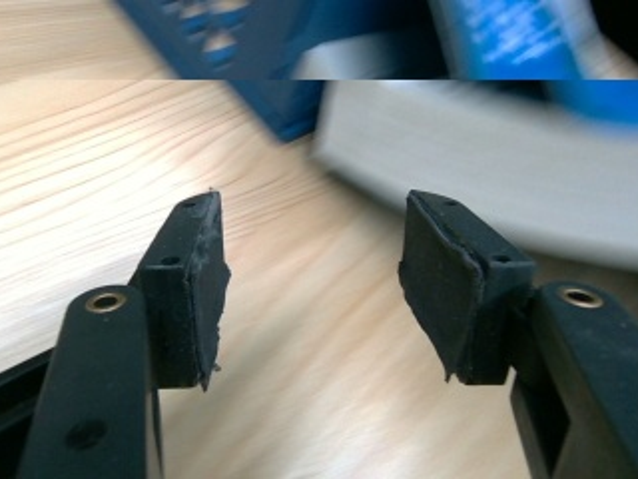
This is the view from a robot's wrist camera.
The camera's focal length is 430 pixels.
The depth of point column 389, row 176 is 6 inches.
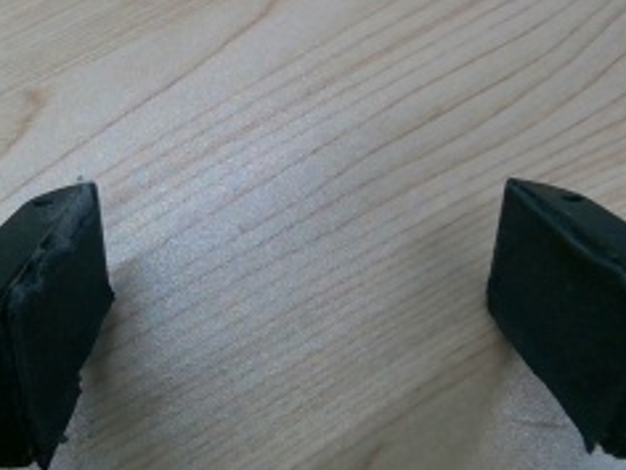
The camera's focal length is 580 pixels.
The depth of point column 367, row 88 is 5 inches.
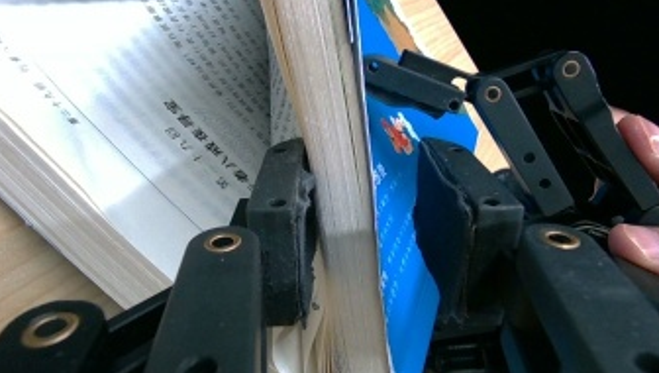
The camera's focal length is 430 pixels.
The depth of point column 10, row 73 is 5 inches.
